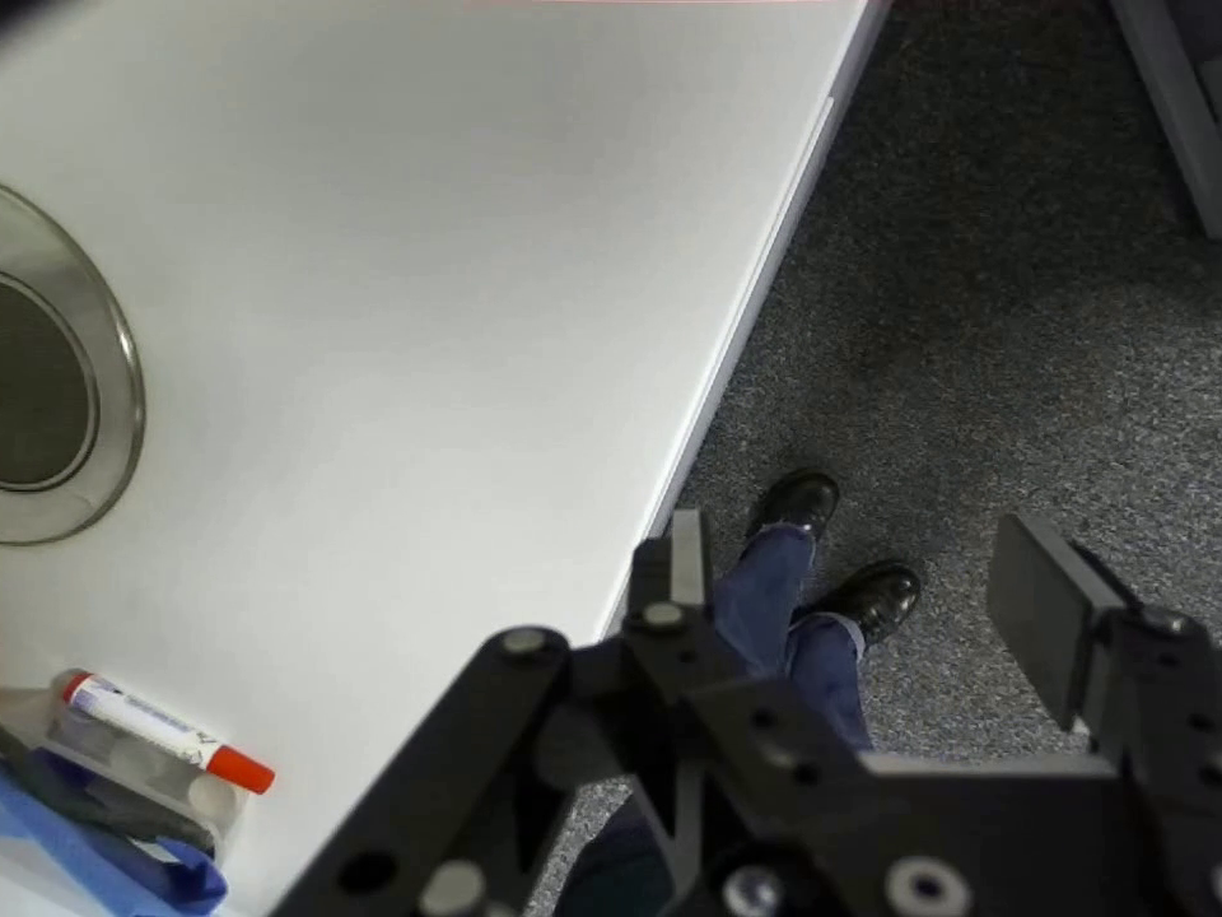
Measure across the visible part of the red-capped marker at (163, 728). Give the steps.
Actual span ≈ 13.8 cm
Opposite edges: (65, 682), (273, 780)
Span in the image = √((273 - 65)² + (780 - 682)²) = 230 px
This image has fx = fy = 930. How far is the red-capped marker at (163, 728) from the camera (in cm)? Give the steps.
Distance from the camera = focal length × actual span / span in the image = 930 × 13.8 / 230 = 55.8 cm
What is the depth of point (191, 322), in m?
0.498
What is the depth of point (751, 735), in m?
0.094
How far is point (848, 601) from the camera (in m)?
1.446
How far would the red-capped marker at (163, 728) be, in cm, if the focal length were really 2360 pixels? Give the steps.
Distance from the camera = focal length × actual span / span in the image = 2360 × 13.8 / 230 = 141.6 cm
